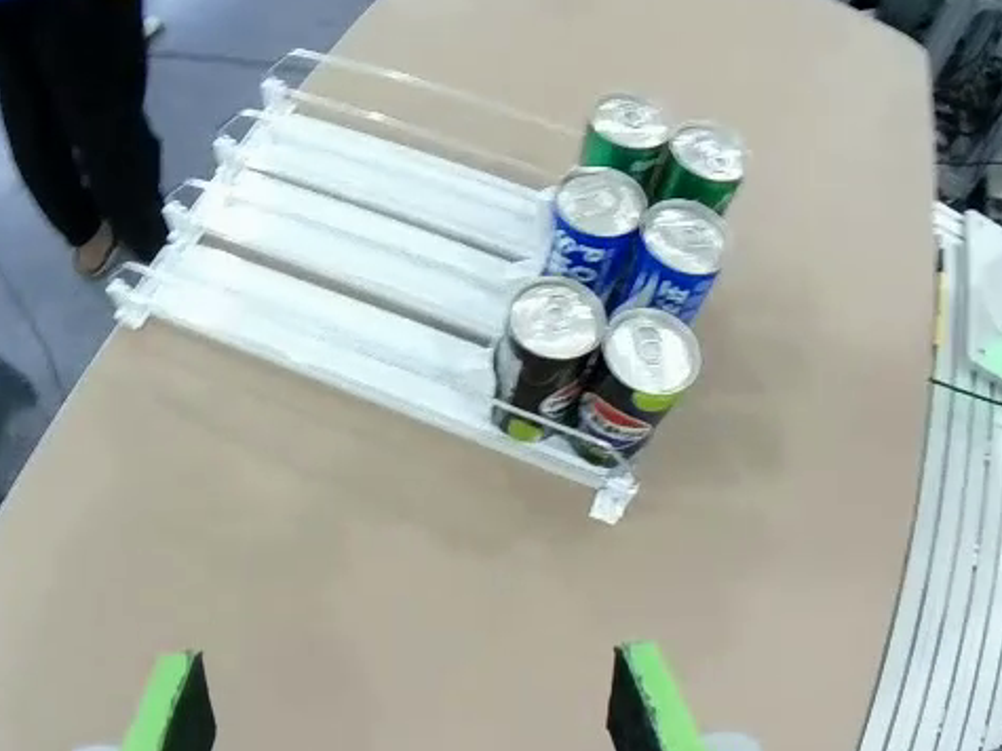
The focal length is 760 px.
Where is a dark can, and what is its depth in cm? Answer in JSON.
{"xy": [646, 368], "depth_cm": 38.1}
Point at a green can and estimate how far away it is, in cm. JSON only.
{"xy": [627, 136], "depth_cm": 42.7}
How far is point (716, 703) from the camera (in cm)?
43.2
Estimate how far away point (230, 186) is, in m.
0.576
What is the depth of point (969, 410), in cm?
66.1
